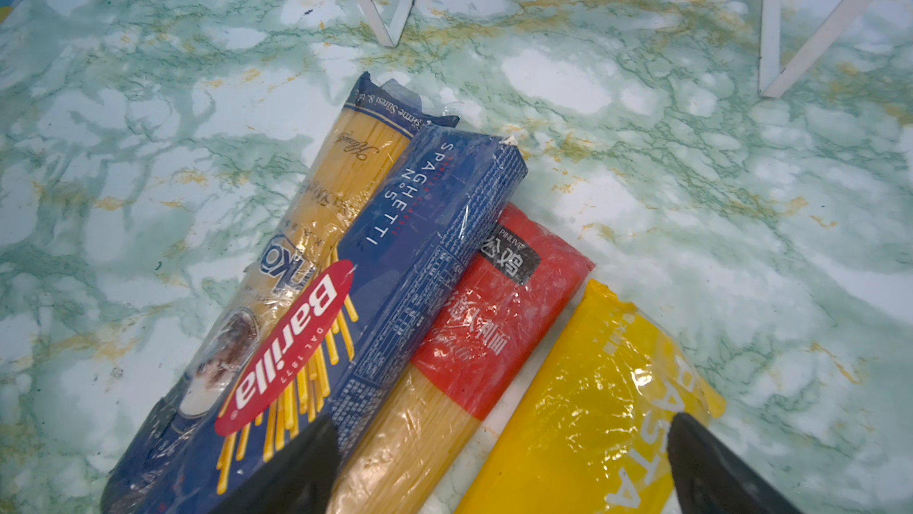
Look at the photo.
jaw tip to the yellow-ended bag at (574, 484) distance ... 4 in
